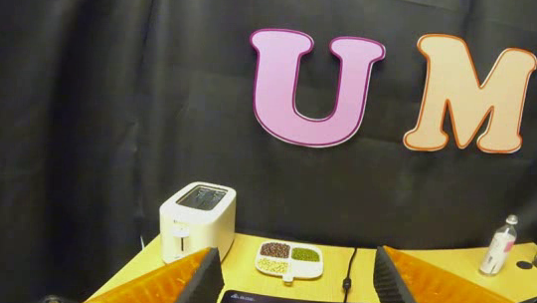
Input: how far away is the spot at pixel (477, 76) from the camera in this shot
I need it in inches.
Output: 23.5 inches or so.
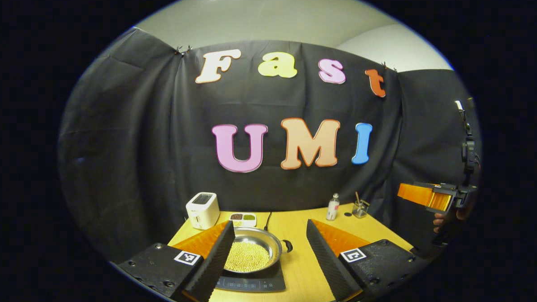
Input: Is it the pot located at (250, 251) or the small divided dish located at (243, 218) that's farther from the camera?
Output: The more distant is the small divided dish.
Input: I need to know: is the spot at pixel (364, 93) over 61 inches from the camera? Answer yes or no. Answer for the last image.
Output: no
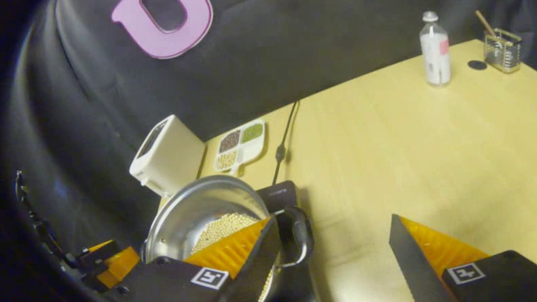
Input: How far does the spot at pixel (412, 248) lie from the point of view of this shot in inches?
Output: The spot at pixel (412, 248) sits about 3.7 inches away.
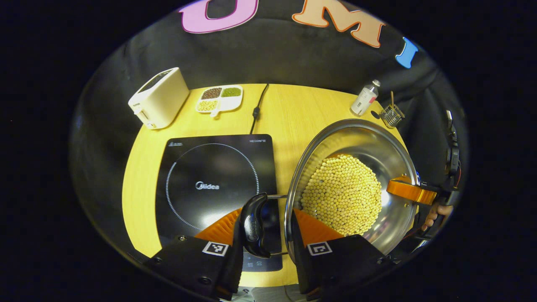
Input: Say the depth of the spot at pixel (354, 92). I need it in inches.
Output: It's 19.4 inches away.
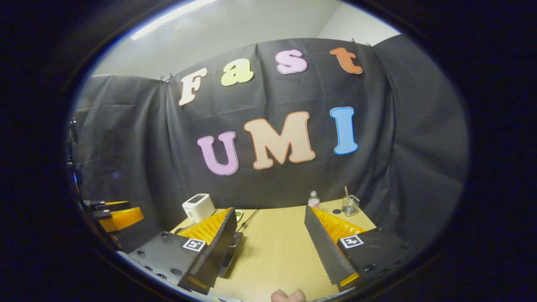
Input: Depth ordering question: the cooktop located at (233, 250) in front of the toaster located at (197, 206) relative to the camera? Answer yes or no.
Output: yes
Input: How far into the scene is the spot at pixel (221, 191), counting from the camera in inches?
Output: It's 34.8 inches away.
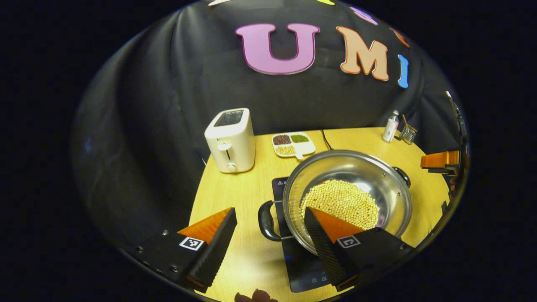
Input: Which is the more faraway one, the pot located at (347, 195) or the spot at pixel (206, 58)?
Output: Probably the spot at pixel (206, 58).
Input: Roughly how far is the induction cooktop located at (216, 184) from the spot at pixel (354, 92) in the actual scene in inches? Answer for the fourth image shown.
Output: ~27.7 inches
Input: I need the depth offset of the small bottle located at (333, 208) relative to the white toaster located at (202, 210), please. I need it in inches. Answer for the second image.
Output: Looks like 4.5 inches.
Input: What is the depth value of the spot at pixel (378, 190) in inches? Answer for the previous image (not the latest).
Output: 28.0 inches.
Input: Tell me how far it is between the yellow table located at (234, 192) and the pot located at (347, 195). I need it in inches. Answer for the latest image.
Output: Best guess: 11.3 inches.
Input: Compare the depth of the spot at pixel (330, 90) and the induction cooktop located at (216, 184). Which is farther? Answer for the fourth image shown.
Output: The spot at pixel (330, 90) is further away.
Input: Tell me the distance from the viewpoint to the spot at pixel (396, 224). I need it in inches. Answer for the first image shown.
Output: Its depth is about 30.3 inches.
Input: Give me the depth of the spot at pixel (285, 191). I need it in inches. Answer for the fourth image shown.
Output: Close to 11.1 inches.
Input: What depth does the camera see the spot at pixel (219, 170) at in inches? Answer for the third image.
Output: Estimated at 21.6 inches.
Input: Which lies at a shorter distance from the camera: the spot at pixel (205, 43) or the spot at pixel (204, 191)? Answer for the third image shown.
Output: Going with the spot at pixel (204, 191).
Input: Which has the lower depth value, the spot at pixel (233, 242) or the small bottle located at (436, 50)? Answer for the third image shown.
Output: That's the spot at pixel (233, 242).
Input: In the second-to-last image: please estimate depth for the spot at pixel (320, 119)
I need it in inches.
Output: Depth: 27.8 inches.
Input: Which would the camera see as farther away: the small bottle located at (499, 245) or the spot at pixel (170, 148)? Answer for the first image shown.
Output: Farther: the spot at pixel (170, 148)
